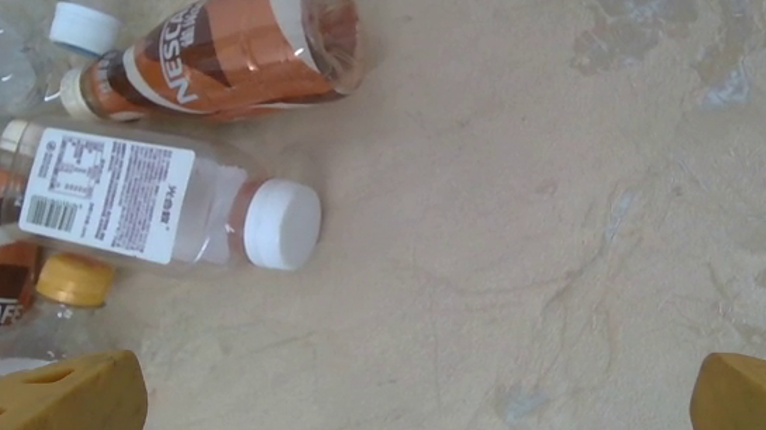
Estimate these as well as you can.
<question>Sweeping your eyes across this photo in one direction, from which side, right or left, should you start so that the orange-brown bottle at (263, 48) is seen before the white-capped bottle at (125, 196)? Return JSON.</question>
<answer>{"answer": "right"}</answer>
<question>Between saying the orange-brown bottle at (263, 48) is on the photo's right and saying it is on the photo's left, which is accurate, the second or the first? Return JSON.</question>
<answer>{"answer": "the second"}</answer>
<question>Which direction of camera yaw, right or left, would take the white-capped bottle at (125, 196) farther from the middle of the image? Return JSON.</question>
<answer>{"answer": "right"}</answer>
